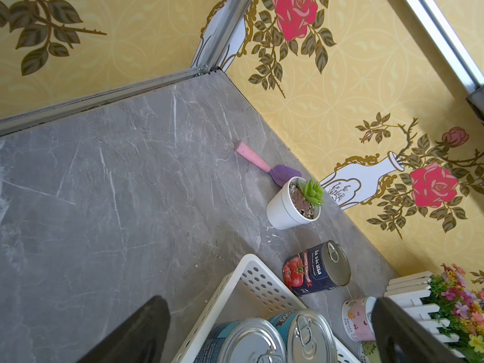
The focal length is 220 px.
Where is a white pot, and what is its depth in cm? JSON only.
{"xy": [285, 217], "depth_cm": 42.9}
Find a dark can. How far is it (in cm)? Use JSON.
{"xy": [317, 270], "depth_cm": 36.3}
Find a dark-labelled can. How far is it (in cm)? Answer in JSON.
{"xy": [304, 330], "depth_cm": 27.1}
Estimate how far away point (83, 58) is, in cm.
33.0
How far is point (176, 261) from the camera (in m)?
0.318
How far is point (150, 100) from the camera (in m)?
0.417
